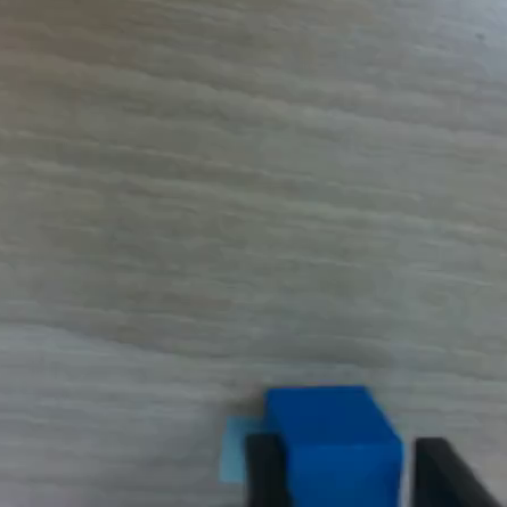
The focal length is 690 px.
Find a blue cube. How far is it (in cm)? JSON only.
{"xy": [343, 447], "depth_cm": 14.2}
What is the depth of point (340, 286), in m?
0.163
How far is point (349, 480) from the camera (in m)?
0.142
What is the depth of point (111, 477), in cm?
17.2
